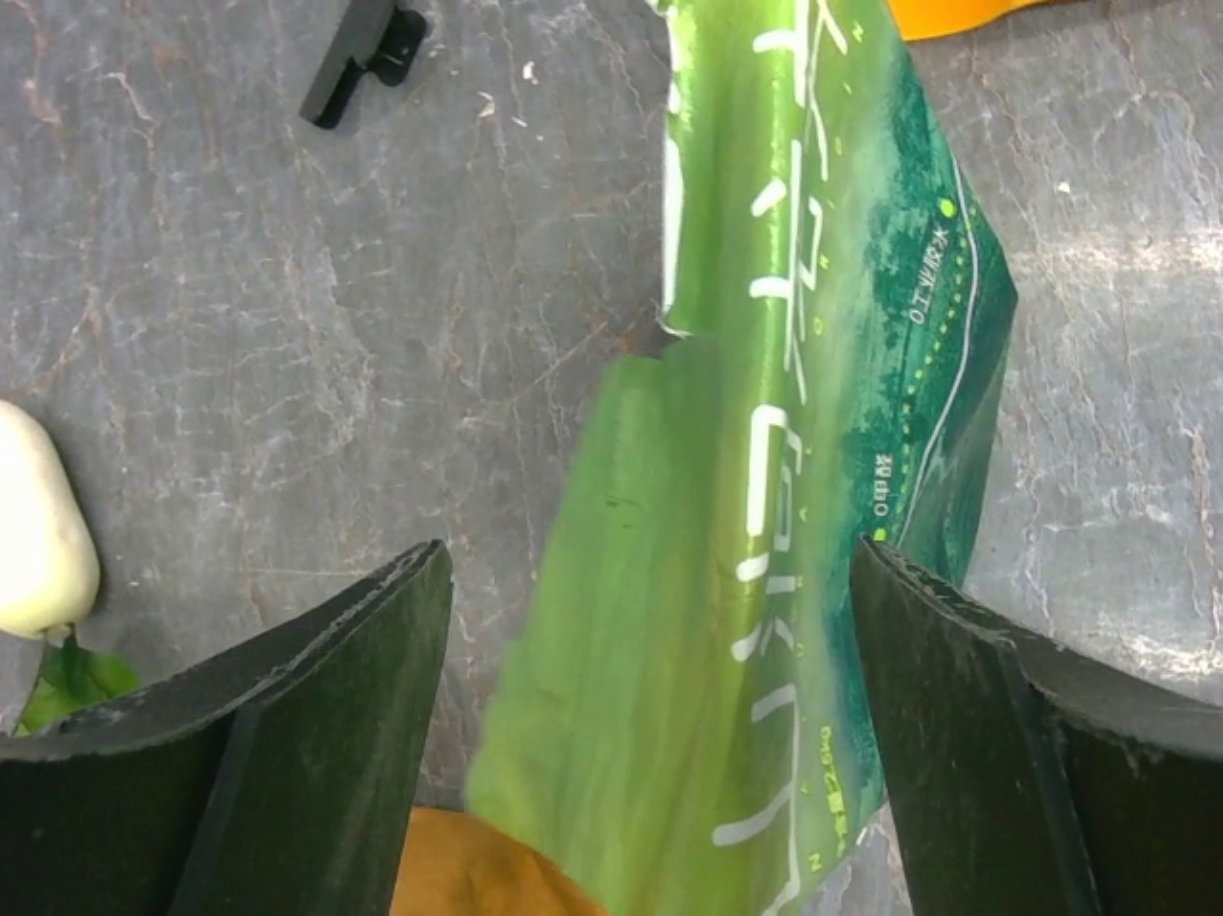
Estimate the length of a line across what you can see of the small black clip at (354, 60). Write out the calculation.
Physical size ≈ 3.8 cm
Edge pixels: (328, 48), (399, 82)
Size in pixels = √((399 − 328)² + (82 − 48)²) = 79 px
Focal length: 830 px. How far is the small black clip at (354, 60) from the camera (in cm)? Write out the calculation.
Distance from the camera = focal length × physical size ÷ size in pixels = 830 × 3.8 ÷ 79 = 39.9 cm
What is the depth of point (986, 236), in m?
0.230
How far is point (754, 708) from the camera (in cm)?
13.8
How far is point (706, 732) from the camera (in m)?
0.136
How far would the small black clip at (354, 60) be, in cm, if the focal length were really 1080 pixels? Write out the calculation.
Distance from the camera = focal length × physical size ÷ size in pixels = 1080 × 3.8 ÷ 79 = 51.9 cm
